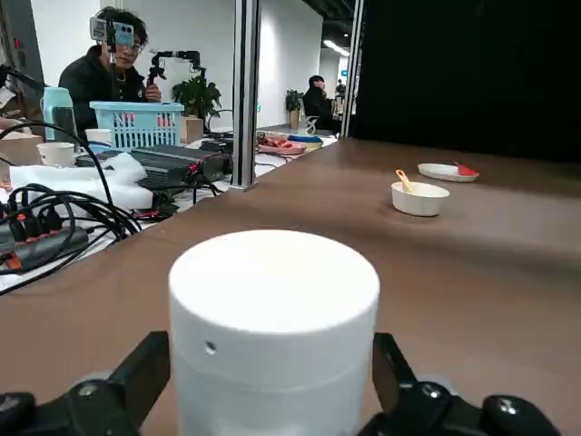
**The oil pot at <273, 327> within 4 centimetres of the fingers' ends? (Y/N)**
N

